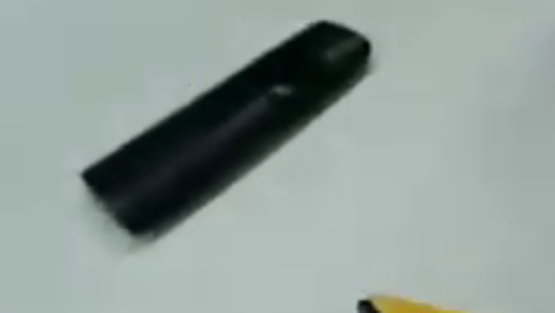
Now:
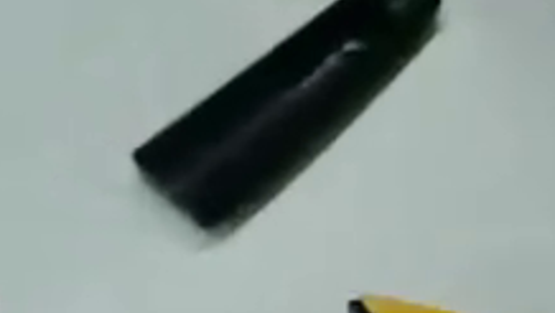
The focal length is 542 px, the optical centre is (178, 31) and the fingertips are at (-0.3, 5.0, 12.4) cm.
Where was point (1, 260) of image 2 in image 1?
out of view
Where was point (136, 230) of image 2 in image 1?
[85, 242]
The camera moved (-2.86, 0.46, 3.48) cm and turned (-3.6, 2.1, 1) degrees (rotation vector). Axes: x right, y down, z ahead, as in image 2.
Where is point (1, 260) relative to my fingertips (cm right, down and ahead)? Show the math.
Match in image 1: out of view, so can't triangulate
Depth ≈ 15.4 cm
Right of the camera ≈ -5.6 cm
Down from the camera ≈ 7.3 cm
From the fingertips = (right, down, depth) - fingertips = (-5.6, 7.3, 15.4) - (-0.3, 5.0, 12.4) = (-5.3, 2.3, 3.0) cm
Between the fingers? no
